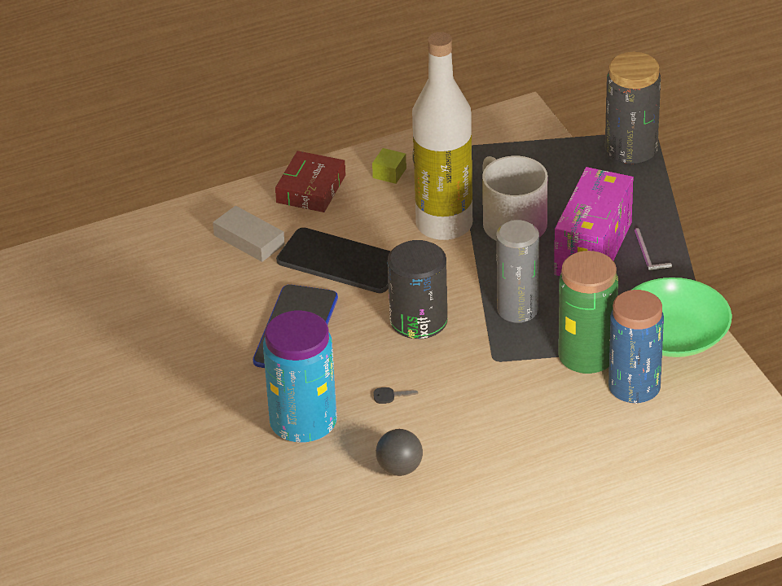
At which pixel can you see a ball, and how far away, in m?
(399, 452), 3.206 m

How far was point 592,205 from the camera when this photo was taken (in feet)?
11.445

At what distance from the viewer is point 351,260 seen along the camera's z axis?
3534 mm

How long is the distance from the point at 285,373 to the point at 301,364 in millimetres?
26

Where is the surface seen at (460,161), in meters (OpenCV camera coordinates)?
(0.090, -0.171, 3.492)

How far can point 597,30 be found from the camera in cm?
522.0

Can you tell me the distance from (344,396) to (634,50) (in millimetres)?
1983

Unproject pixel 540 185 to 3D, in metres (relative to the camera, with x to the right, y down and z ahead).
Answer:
(0.198, -0.143, 3.572)

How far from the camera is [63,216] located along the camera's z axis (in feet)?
15.907

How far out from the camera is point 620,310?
3246 mm

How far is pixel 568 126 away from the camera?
16.394ft

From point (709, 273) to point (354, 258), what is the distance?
4.227ft

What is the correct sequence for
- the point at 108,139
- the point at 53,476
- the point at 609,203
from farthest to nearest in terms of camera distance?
the point at 108,139
the point at 609,203
the point at 53,476

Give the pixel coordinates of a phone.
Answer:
(336, 260)

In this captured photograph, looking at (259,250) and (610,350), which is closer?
(610,350)

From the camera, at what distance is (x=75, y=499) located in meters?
3.233

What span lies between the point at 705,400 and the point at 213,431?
2.000ft

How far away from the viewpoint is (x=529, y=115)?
148.30 inches

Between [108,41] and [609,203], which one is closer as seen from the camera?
[609,203]
